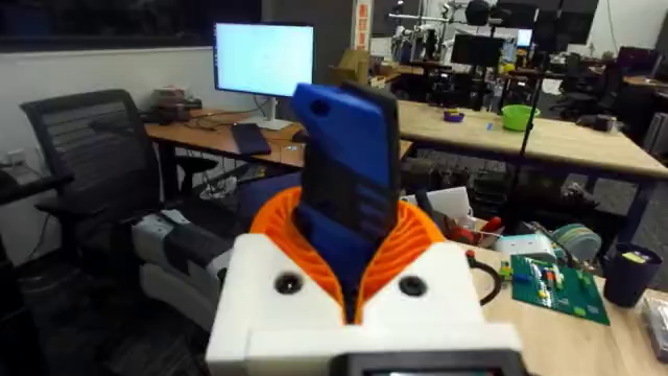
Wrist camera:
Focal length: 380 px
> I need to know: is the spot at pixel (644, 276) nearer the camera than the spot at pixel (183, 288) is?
no
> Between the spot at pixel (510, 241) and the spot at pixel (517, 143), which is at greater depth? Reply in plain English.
The more distant is the spot at pixel (517, 143).
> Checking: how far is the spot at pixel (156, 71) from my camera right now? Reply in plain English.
I'd estimate 2.37 meters.
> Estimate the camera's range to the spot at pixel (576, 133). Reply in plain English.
2.35 meters.
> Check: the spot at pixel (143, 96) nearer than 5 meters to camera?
yes
